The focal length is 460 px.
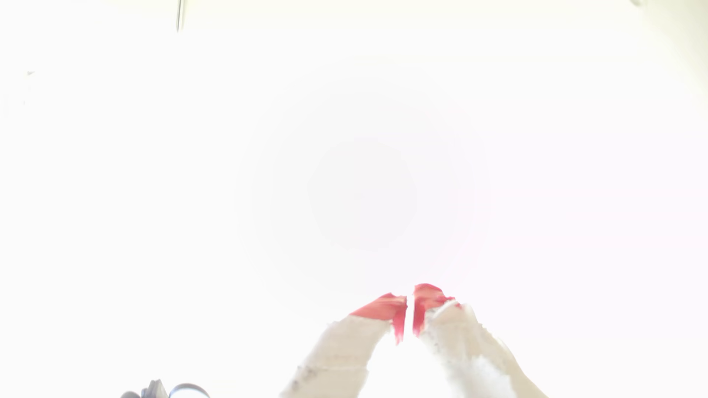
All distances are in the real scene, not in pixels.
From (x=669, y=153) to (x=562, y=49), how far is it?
0.430 feet

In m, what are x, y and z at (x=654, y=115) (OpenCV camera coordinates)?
(0.237, -0.078, 0.302)

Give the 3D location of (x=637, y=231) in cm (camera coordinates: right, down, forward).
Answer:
(22.2, 2.0, 32.0)

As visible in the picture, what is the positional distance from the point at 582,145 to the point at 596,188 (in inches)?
1.42

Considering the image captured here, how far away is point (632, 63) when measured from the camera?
0.30 metres

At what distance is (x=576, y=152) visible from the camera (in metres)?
0.32

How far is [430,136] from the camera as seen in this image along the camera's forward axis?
0.34 metres

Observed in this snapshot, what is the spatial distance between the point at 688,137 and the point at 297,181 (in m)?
0.34

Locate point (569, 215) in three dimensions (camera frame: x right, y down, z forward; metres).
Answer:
(0.155, 0.006, 0.327)

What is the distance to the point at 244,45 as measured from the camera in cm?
34.7

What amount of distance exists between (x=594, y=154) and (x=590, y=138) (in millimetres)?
13

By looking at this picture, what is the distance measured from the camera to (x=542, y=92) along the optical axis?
0.31 meters

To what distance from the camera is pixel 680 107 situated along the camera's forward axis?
0.969ft

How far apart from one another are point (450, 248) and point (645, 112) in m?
0.20

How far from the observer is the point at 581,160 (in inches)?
12.56

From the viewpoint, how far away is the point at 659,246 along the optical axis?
0.31 meters

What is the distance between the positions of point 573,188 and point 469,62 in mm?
127

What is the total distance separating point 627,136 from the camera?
0.31 m
